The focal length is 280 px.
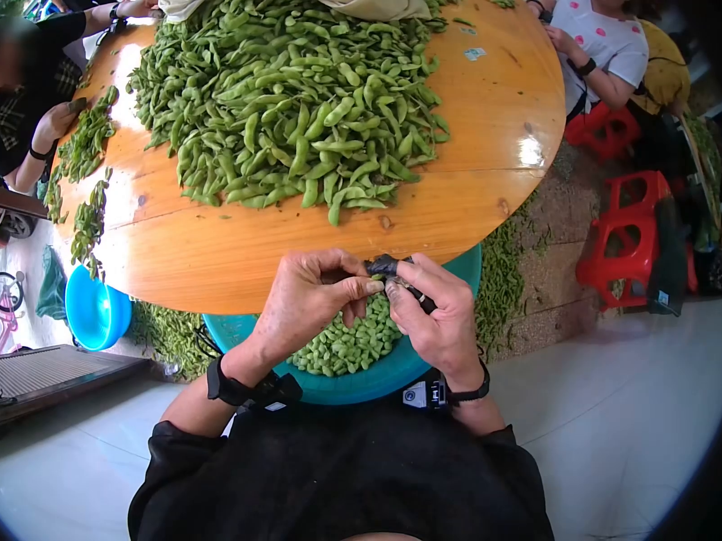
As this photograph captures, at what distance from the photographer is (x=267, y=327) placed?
0.22 metres

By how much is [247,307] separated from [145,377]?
44.33 inches

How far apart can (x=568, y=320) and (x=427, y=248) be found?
1413 millimetres

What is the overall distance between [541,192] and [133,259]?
1572mm

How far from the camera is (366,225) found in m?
0.30

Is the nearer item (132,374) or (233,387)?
(233,387)

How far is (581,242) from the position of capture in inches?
45.84

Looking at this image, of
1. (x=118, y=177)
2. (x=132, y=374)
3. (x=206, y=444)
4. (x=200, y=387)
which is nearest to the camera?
(x=206, y=444)

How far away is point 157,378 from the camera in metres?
0.93

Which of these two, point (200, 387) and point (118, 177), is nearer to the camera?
point (200, 387)

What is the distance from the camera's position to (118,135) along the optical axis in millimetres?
282

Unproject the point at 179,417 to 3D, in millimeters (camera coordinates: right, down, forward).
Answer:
(-200, 174, 232)

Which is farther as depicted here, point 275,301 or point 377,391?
point 377,391

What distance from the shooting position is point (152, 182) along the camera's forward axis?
0.937ft

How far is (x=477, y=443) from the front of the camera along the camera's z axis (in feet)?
0.82

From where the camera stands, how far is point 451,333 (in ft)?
0.73

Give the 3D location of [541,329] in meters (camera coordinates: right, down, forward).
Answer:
(0.920, 0.306, 1.162)

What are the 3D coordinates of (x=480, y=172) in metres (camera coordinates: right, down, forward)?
(0.154, -0.121, 0.314)

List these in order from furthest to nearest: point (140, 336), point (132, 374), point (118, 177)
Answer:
point (140, 336)
point (132, 374)
point (118, 177)

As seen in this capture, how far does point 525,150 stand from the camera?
31.7cm

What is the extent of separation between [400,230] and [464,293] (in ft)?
0.37

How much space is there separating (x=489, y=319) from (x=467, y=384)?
3.135ft

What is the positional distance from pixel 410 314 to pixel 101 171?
1.639 ft
